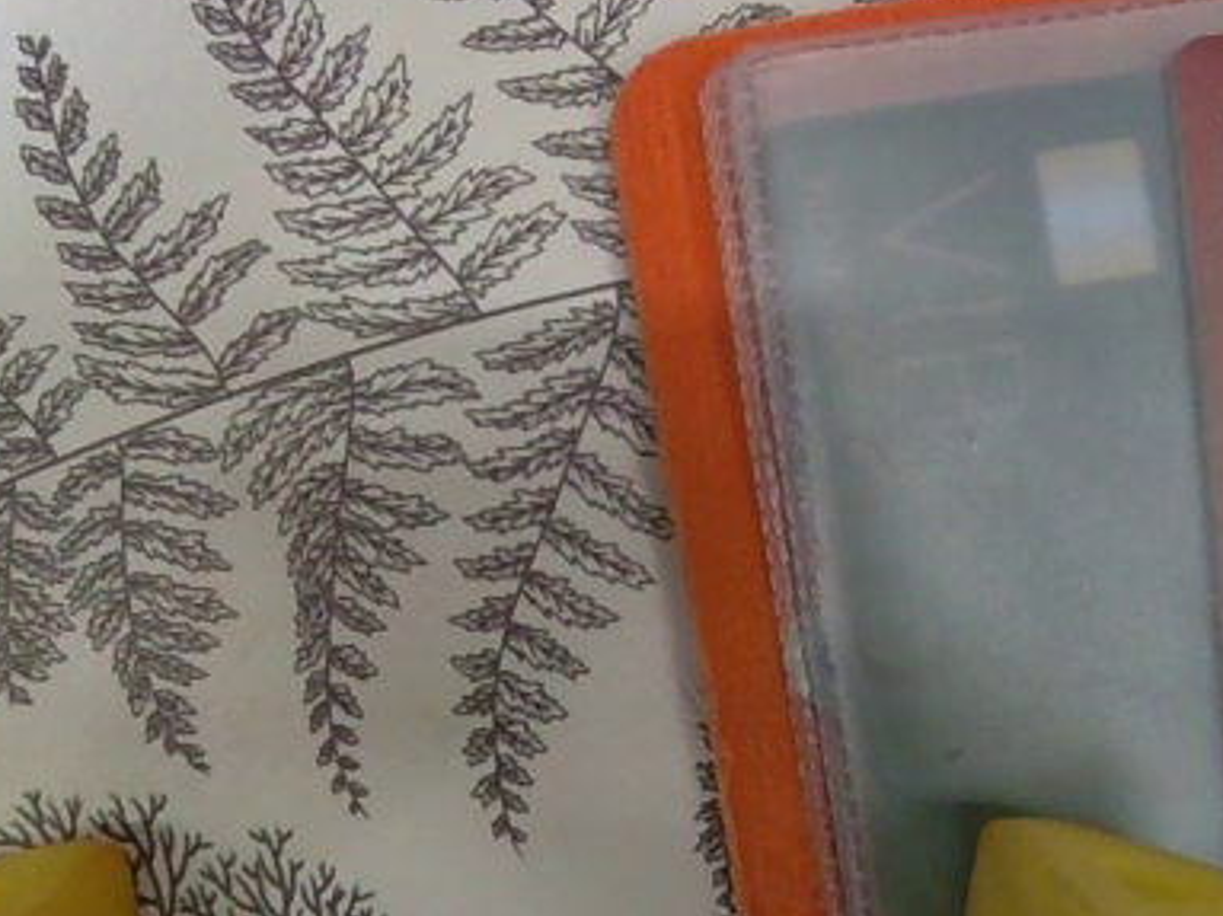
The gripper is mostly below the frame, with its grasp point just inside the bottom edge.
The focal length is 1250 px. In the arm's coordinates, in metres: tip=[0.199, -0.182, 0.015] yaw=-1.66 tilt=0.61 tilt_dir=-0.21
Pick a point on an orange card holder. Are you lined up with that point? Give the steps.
Orange card holder: at (704, 470)
Spot straight below the gripper: (547, 883)
Error right in the image ≈ 0.013 m
Error up in the image ≈ 0.032 m
Image right, in the arm's axes = (cos(yaw), sin(yaw)) = (cos(-1.66), sin(-1.66)) = (-0.089, -0.996)
Image up, in the arm's axes = (-sin(yaw), cos(yaw)) = (0.996, -0.089)
Move = error right × image right + error up × image up = 0.013 × (-0.089, -0.996) + 0.032 × (0.996, -0.089) = (0.031, -0.016) m
Target = tip + move = (0.199, -0.182) + (0.031, -0.016) = (0.230, -0.198) m
Length of the move = √(0.031² + (-0.016)²) = 0.035 m
Lined up (within 0.02 m)? 0.035 ≥ 0.02, so no
